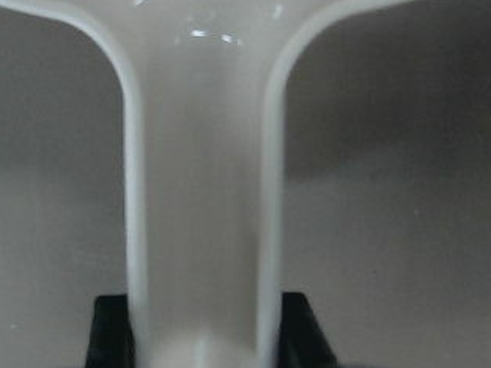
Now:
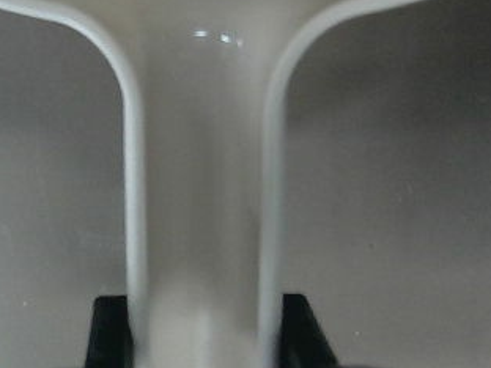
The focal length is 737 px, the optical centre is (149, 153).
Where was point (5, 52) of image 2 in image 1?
[3, 60]
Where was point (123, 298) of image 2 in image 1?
on the gripper
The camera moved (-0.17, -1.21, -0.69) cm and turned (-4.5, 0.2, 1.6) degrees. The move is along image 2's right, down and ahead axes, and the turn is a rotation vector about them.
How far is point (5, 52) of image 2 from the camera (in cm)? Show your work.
Match in image 1: (3, 60)
Lens distortion: small
Without the rotation = (3, 60) rotated by (4.5, -0.2, -1.6) degrees = (-5, 5)
Disparity in y = 5 - 52 = -47 px
Pixels from centre = 5 - 153 = -148 px
Depth = (focal length · move down - pixels from centre · move ahead) / disparity = (737 · (-1.21) - (-148) · (-0.69)) / (-47) = (-891.77 - 102.12) / (-47) = -993.89 / (-47) = 21.1 cm
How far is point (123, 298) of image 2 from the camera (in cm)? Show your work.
Match in image 1: it moves with the camera, so can't triangulate
Depth ≈ 15.4 cm
